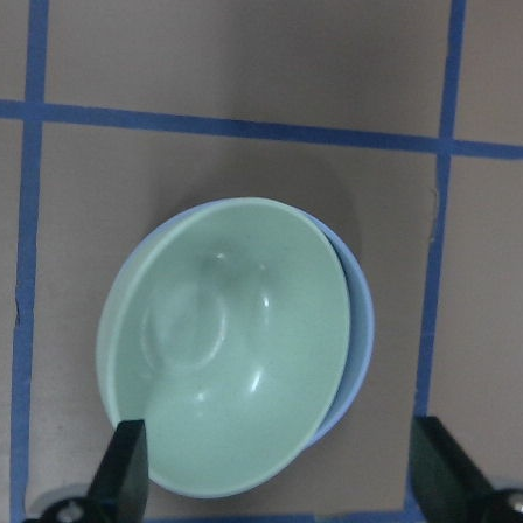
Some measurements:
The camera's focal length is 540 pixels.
For this frame, decide whether the end effector is aligned with the green bowl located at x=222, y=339 to within 1.4 cm.
no
how much further forward from the jaw tips to the green bowl
No need to be exact.
15 cm
